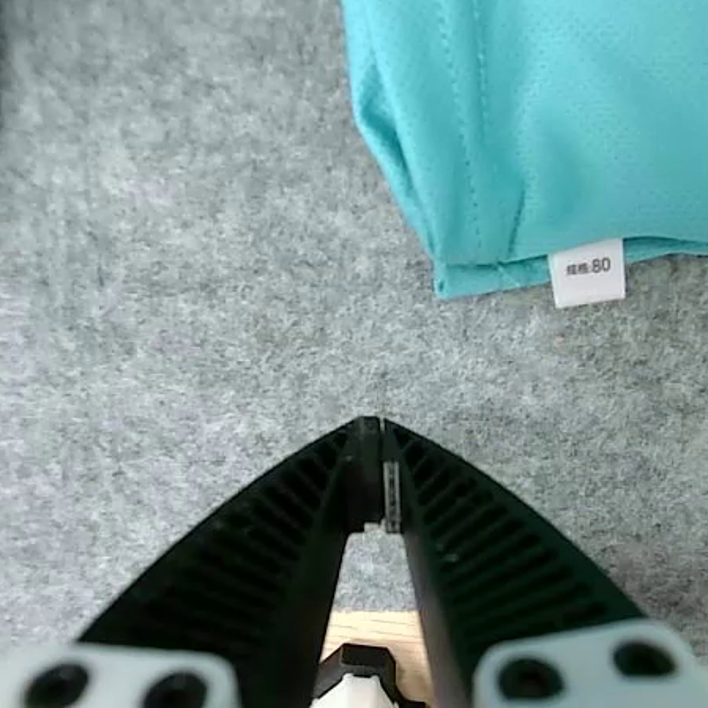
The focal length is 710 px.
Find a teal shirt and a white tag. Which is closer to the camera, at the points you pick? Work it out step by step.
Teal shirt: at (664, 93), depth ≈ 12.7 cm
White tag: at (585, 275), depth ≈ 15.6 cm
Compare the depths: 12.7 < 15.6
Closer: teal shirt
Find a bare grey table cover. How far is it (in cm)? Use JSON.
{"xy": [114, 267], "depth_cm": 15.6}
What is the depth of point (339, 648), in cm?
22.2
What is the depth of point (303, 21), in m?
0.132
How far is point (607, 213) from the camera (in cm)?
13.6
